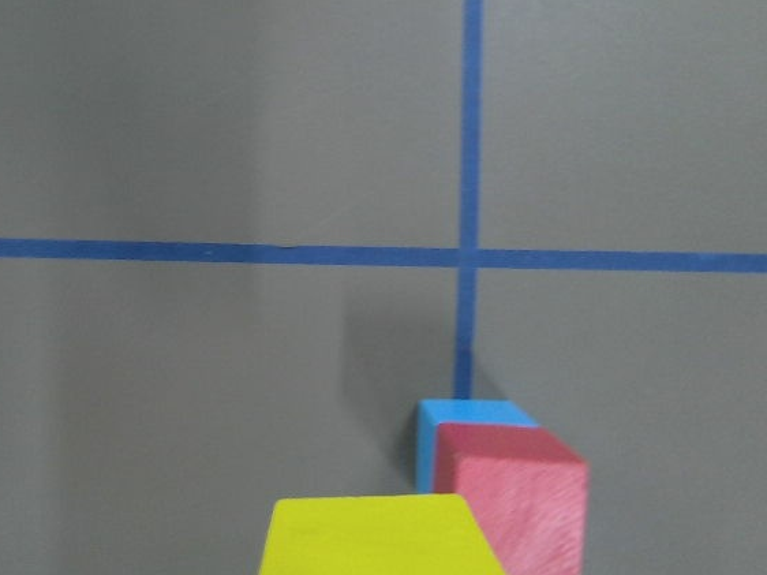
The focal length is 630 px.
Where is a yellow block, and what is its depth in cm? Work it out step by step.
Position in the image: (389, 547)
Edge pixels: (265, 546), (489, 546)
Span in pixels = 489 − 265 = 224 px
Real span ≈ 5.0 cm
Distance from the camera = focal length × real span / span in pixels = 630 × 5.0 / 224 = 14.1 cm
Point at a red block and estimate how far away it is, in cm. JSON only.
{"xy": [523, 482], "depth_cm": 23.8}
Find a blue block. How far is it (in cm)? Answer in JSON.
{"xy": [434, 413], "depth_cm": 30.7}
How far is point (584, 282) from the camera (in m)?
0.34
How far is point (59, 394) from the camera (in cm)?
34.0
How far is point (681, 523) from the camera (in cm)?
33.8
